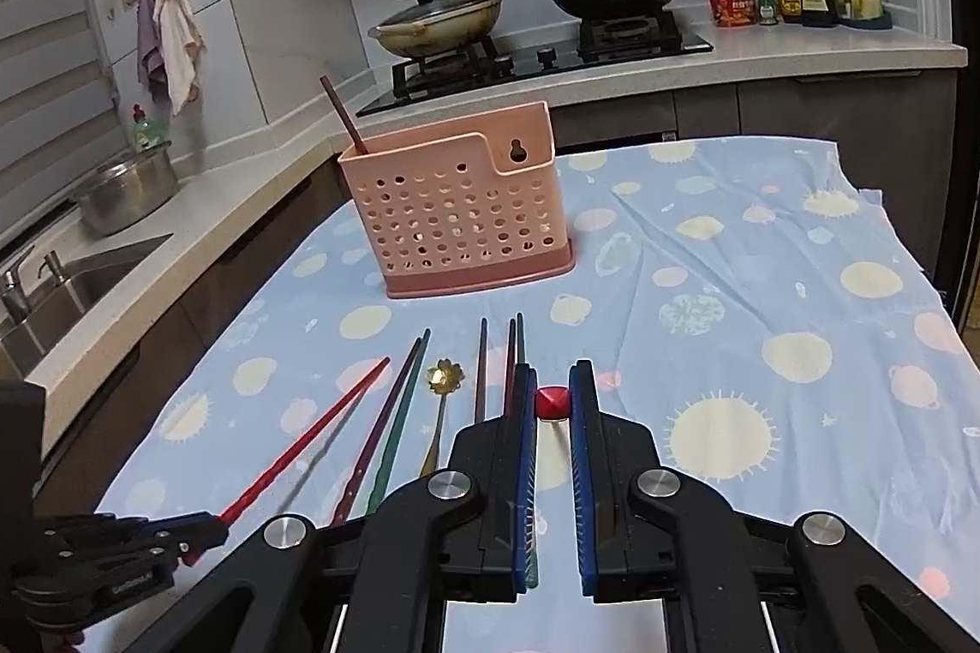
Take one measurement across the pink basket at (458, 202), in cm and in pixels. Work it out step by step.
Physical size: about 15.8 cm
Edges: (440, 122), (475, 289)
Size in the image = sqrt((475 - 440)^2 + (289 - 122)^2) = 171 px
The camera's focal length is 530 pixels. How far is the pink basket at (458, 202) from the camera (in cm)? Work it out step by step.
Depth = focal length * physical size / size in the image = 530 * 15.8 / 171 = 49.0 cm
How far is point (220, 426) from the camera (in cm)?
36.8
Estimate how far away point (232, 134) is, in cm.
99.8
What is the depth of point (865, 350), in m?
0.319
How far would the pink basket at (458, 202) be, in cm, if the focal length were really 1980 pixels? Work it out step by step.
Depth = focal length * physical size / size in the image = 1980 * 15.8 / 171 = 182.9 cm
